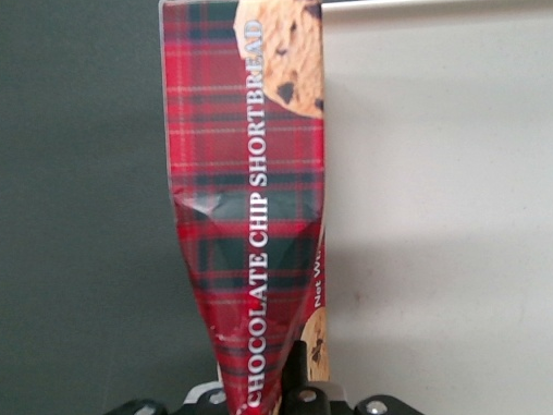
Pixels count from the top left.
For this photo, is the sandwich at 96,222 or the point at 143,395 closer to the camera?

I'd need a view that shows the sandwich, and this one doesn't.

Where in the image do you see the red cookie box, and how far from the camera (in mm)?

248,206, 92 mm

